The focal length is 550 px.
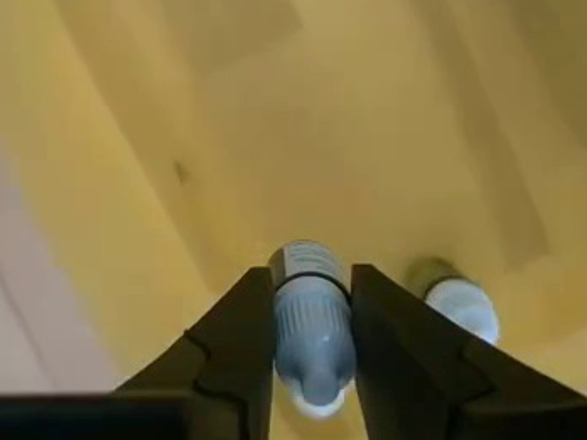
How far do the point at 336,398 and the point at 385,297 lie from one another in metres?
0.018

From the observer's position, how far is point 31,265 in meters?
0.185

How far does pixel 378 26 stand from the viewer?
171 millimetres

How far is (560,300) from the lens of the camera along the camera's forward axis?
0.607ft

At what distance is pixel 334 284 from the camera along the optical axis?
10.1 cm

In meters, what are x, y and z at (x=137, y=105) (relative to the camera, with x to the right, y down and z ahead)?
(-0.051, -0.038, 0.175)

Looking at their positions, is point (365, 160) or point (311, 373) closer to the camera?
point (311, 373)

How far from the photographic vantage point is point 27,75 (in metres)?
0.174

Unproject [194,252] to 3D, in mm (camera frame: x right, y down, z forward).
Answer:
(-33, 11, 183)

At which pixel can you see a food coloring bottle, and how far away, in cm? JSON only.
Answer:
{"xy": [311, 332], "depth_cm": 9.0}

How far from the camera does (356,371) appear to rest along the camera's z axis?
0.093 m

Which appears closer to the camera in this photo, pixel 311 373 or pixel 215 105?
pixel 311 373

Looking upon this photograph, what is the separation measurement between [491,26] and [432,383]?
140 millimetres

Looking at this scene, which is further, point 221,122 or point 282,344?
point 221,122

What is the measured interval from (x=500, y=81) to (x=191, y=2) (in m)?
0.101

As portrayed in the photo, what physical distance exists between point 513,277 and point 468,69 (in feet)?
0.227

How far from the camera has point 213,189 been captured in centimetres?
18.0

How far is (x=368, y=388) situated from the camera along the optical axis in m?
0.089
